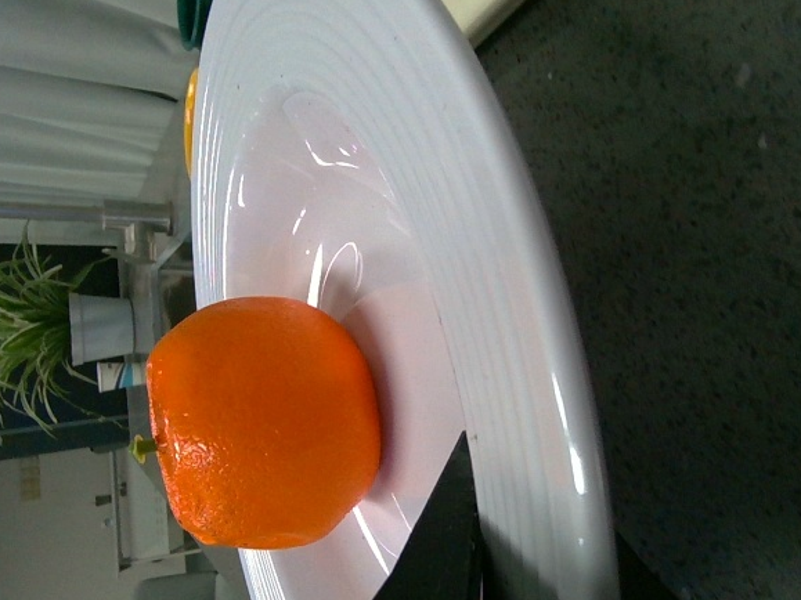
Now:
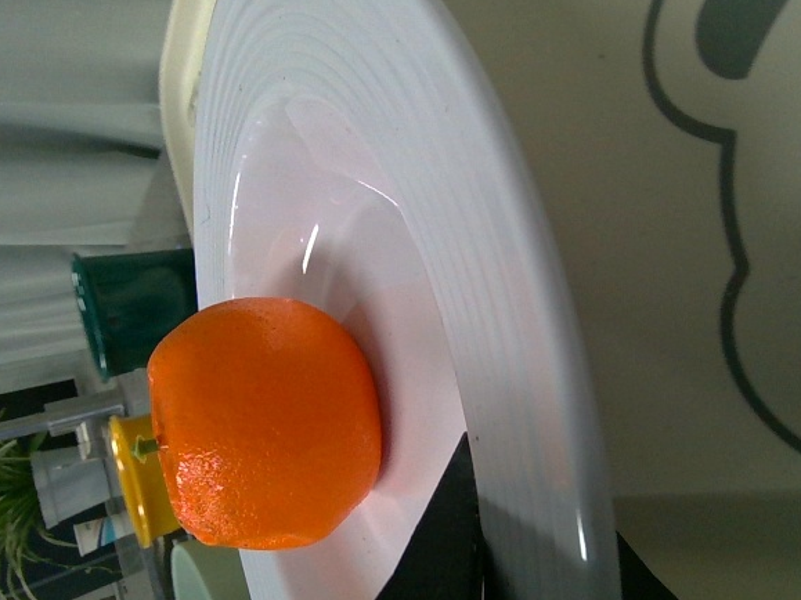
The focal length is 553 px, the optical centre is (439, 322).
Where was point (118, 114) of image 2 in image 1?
out of view
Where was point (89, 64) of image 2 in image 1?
out of view
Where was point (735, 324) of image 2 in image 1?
out of view
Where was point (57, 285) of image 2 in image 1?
[138, 69]
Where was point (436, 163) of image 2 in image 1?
moved
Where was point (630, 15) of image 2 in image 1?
out of view
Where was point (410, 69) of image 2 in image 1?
moved
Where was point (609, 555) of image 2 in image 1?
on the gripper
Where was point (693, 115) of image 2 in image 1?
out of view
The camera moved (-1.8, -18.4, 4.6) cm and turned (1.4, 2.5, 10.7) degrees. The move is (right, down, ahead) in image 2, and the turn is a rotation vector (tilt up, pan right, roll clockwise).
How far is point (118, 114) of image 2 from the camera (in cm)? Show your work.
In image 1: out of view, so can't triangulate
Estimated depth ~ 34.2 cm
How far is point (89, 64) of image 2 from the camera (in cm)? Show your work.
In image 1: out of view, so can't triangulate
Estimated depth ~ 28.2 cm
